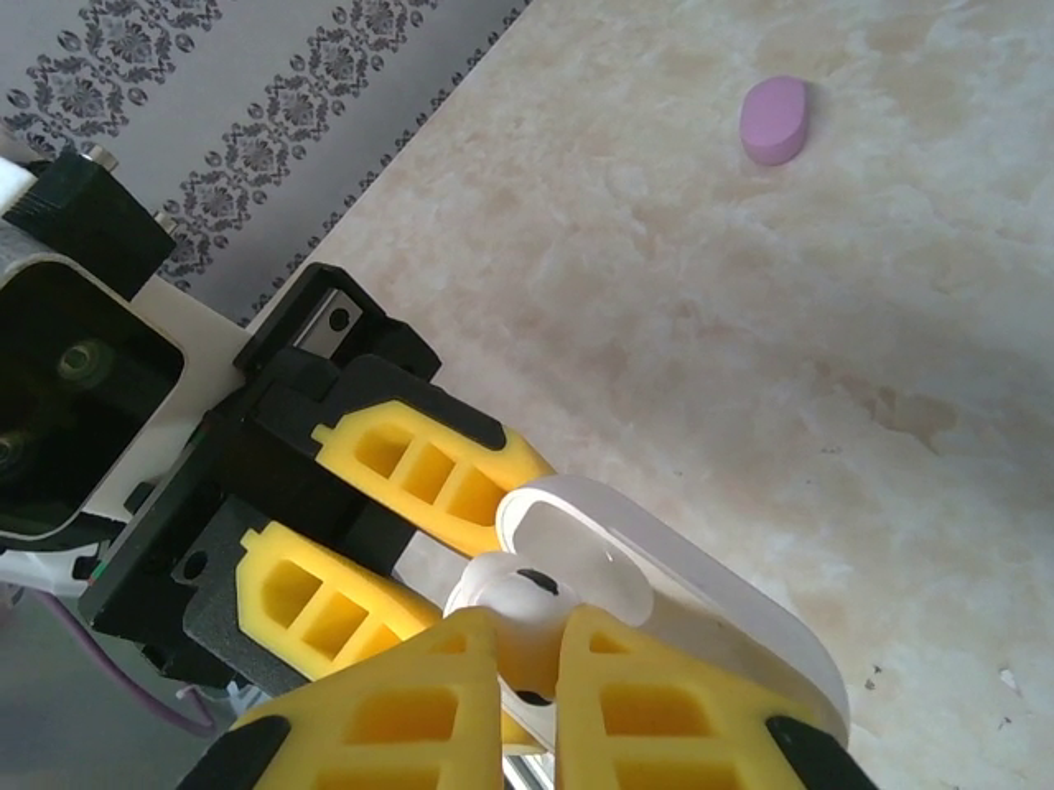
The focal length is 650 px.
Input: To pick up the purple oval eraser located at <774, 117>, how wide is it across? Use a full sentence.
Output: The width across the purple oval eraser located at <774, 117> works out to 4.3 cm.
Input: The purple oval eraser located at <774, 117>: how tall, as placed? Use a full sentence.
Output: The purple oval eraser located at <774, 117> stands 2.6 cm high.
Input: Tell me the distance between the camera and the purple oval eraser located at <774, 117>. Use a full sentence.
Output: The depth at the purple oval eraser located at <774, 117> is 42.3 cm.
